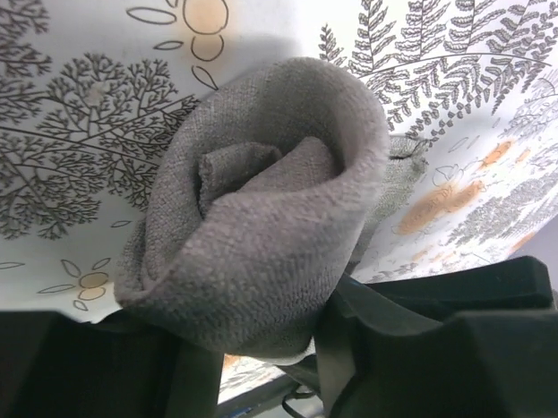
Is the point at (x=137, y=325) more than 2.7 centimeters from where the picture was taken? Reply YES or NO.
YES
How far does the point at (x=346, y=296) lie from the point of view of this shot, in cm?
8.9 centimeters
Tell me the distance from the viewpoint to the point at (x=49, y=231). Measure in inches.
3.9 inches
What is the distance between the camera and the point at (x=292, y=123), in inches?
3.8 inches
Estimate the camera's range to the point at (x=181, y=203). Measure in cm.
8.9 centimeters
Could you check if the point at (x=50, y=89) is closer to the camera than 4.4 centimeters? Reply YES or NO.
NO
